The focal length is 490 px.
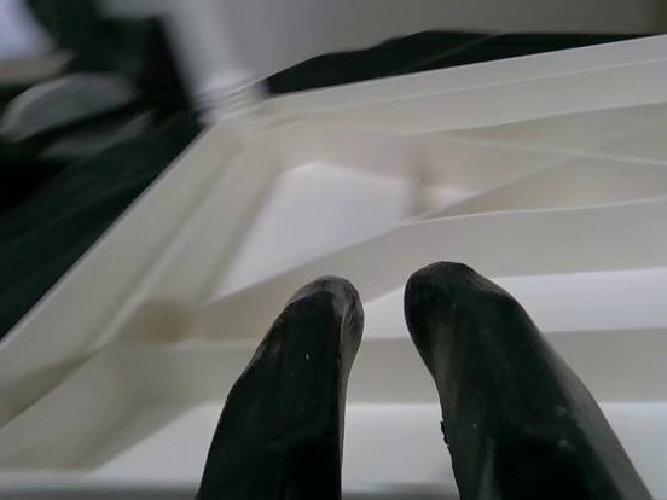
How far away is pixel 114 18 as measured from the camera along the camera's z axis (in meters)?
0.83

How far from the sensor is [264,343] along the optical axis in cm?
7.5

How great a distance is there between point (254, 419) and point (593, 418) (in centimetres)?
4.3

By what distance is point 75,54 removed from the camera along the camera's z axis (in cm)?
84.0

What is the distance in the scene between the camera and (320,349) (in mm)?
69

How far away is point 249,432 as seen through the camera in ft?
0.20

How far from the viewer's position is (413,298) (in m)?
0.10

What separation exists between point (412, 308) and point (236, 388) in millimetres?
40

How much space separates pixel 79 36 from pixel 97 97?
0.13 meters

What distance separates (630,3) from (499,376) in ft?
3.38

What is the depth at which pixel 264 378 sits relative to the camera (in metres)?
0.07

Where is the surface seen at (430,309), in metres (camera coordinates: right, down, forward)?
(0.017, 0.010, 0.086)

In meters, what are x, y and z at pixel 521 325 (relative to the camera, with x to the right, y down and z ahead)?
(0.028, 0.011, 0.072)

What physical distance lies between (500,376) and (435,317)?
2.1cm

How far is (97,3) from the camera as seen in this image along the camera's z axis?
33.07 inches

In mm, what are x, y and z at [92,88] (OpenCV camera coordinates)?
(-395, -265, 801)

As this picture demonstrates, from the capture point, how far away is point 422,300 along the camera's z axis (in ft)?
0.29

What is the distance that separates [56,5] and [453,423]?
1.02 metres
